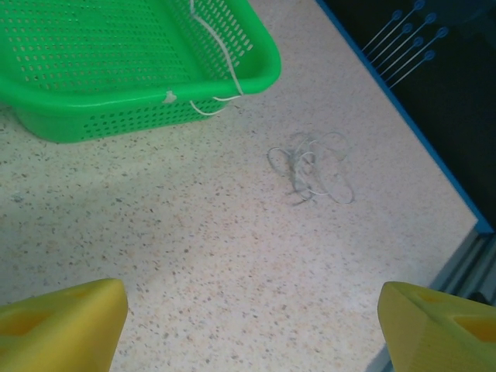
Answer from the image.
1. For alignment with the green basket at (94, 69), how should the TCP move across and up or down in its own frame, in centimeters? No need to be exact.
16 left, 4 up
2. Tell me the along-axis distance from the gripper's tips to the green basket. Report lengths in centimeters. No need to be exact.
26
